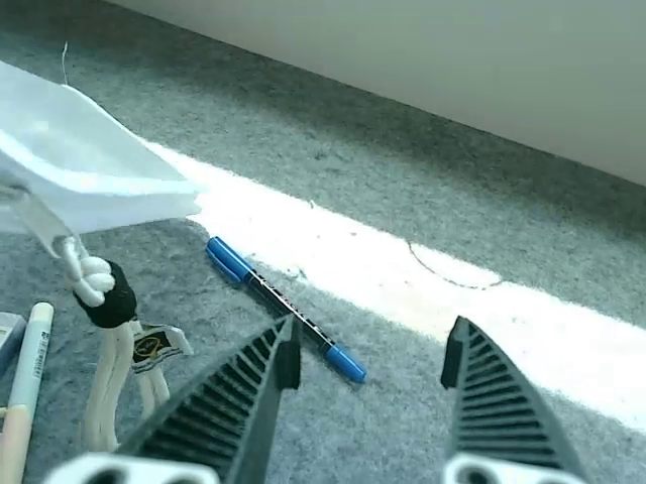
1. Point to the blue pen.
column 284, row 304
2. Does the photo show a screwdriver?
no
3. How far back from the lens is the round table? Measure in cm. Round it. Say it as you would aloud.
not found
